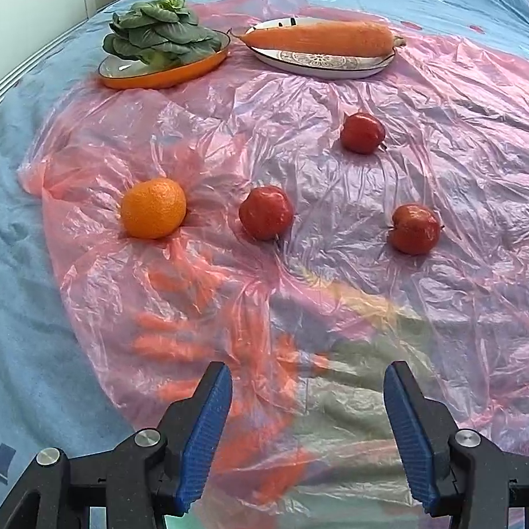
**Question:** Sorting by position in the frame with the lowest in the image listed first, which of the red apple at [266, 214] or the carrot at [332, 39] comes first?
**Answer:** the red apple

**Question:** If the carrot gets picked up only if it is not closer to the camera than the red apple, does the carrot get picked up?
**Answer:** yes

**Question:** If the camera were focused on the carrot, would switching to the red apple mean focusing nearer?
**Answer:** yes

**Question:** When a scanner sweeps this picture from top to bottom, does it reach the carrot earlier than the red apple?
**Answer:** yes

